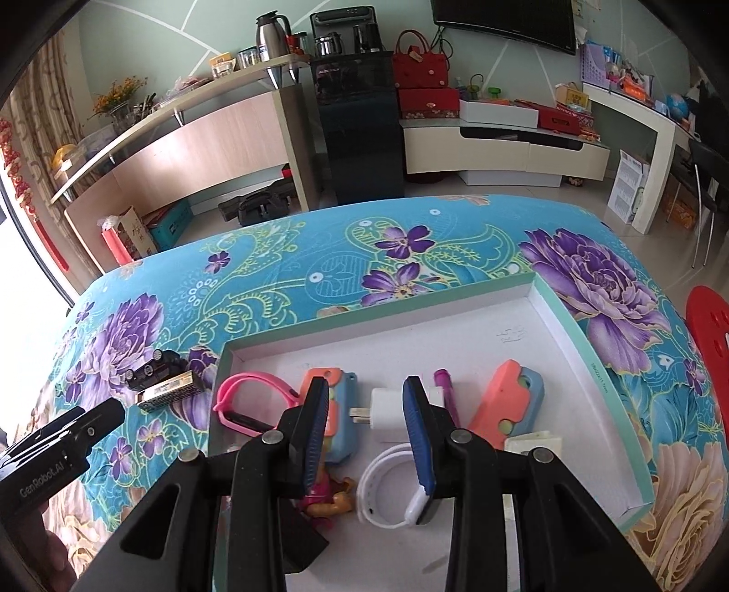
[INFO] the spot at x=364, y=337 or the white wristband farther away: the spot at x=364, y=337
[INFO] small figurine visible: yes
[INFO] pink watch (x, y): x=255, y=401
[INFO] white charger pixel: x=387, y=410
